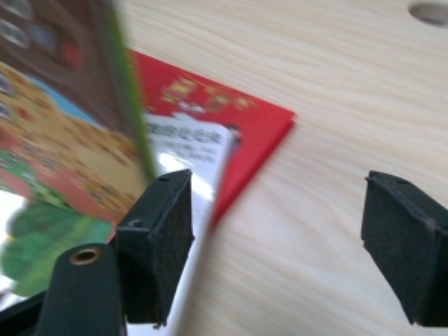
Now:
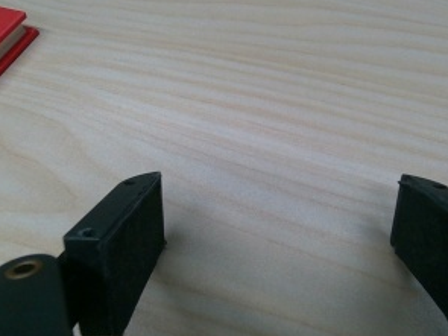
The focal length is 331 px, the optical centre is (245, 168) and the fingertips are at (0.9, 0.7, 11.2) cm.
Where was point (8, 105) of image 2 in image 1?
[283, 179]
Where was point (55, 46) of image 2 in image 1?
[307, 138]
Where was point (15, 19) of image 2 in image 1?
[287, 115]
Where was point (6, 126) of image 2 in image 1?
[285, 195]
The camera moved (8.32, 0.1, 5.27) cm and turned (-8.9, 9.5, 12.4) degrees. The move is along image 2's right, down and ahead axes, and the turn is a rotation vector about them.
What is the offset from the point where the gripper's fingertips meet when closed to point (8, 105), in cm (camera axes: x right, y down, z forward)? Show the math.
In image 1: (283, 179)
Lens distortion: small
With the camera's turn undone = (283, 179) rotated by (8.9, -9.5, -12.4) degrees = (224, 125)
Parallax in x = 224 − 8 = 216 px
Pixels from centre = 224 − 245 = -21 px
Depth = (focal length × move right − pixels from centre × move ahead) ÷ parallax = (331 × 8.32 − (-21) × 5.27) ÷ 216 = (2753.92 − (-110.67)) ÷ 216 = 2864.59 ÷ 216 = 13.3 cm
Right of the camera ≈ -9.7 cm
Down from the camera ≈ -2.5 cm
Offset = (right, down, depth) − fingertips = (-9.7, -2.5, 13.3) − (0.9, 0.7, 11.2) = (-10.6, -3.2, 2.1) cm
Is that point where the fingertips would close? no
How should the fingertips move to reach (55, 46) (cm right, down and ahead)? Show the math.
In image 1: (307, 138)
Lens distortion: small
With the camera's turn undone = (307, 138) rotated by (8.9, -9.5, -12.4) degrees = (239, 79)
Parallax in x = 239 − 55 = 184 px
Pixels from centre = 239 − 245 = -6 px
Depth = (focal length × move right − pixels from centre × move ahead) ÷ parallax = (331 × 8.32 − (-6) × 5.27) ÷ 184 = (2753.92 − (-31.62)) ÷ 184 = 2785.54 ÷ 184 = 15.1 cm
Right of the camera = (x − centre x) × depth ÷ focal length = (55 − 245) × 15.1 ÷ 331 = -8.7 cm
Down from the camera = (y − centre y) × depth ÷ focal length = (46 − 168) × 15.1 ÷ 331 = -5.6 cm
Offset = (right, down, depth) − fingertips = (-8.7, -5.6, 15.1) − (0.9, 0.7, 11.2) = (-9.6, -6.3, 3.9) cm
Is that point where the fingertips would close? no
